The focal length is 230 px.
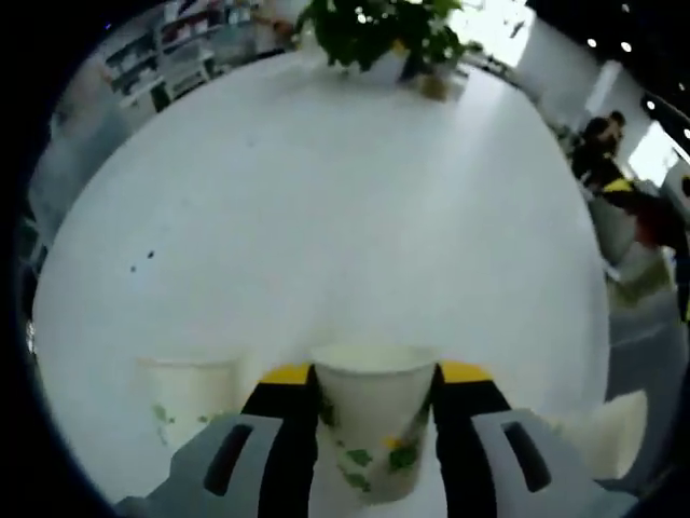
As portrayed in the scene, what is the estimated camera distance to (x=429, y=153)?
288 mm

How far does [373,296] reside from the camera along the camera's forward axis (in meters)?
0.180

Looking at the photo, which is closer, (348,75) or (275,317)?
(275,317)

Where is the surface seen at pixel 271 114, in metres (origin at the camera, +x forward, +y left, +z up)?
(0.307, 0.168, 0.258)

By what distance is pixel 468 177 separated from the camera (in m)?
0.275

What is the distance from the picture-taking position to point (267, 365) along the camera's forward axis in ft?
0.470

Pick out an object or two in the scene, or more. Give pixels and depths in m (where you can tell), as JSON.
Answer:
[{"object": "paper cup", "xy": [372, 416], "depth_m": 0.079}, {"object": "potted plant", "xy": [377, 32]}, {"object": "white bench", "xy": [345, 215], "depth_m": 0.215}]

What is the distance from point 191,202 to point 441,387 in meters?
0.295

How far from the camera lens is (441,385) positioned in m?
0.084

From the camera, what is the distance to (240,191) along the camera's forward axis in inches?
8.53

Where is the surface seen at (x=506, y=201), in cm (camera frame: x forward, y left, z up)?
(26.6, -18.9, 8.8)

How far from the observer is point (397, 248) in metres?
0.204

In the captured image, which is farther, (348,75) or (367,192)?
(348,75)

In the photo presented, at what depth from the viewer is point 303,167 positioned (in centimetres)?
24.2

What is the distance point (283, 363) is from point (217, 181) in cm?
22.3

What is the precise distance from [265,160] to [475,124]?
16.57 inches

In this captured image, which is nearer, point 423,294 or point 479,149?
point 423,294

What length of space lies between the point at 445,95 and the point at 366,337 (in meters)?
0.560
